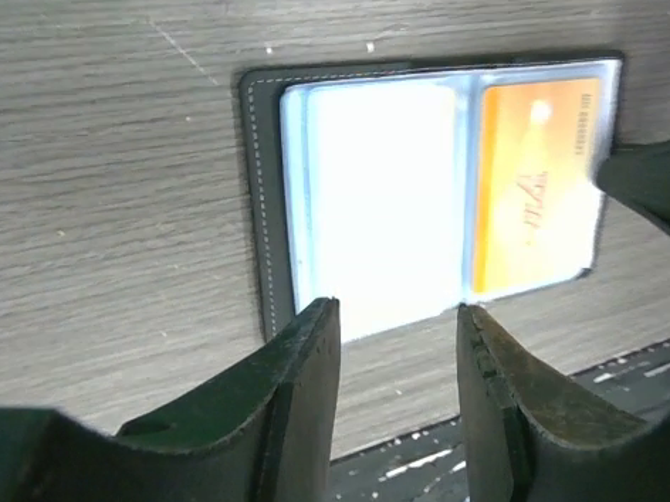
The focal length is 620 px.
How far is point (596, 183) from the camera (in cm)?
25.8
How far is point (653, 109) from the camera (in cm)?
27.7
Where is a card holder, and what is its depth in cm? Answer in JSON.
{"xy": [429, 199], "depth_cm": 23.0}
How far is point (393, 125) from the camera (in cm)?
21.4
